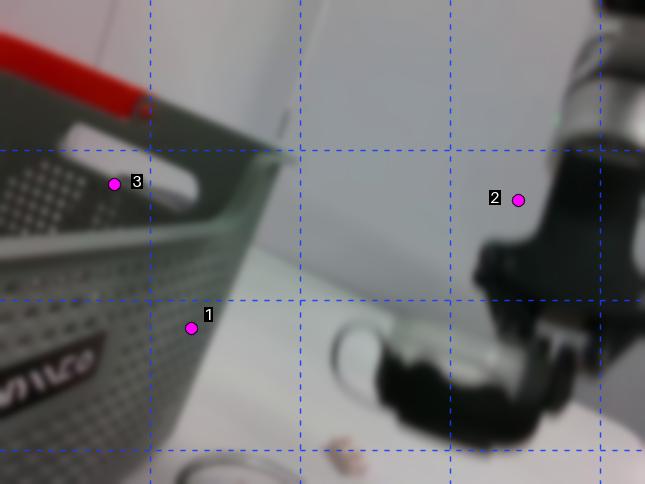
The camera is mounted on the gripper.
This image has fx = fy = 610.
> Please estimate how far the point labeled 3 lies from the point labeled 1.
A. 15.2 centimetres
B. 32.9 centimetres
A. 15.2 centimetres
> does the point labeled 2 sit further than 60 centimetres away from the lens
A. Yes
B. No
A. Yes
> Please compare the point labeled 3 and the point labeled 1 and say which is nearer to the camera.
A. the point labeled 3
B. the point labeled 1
B. the point labeled 1
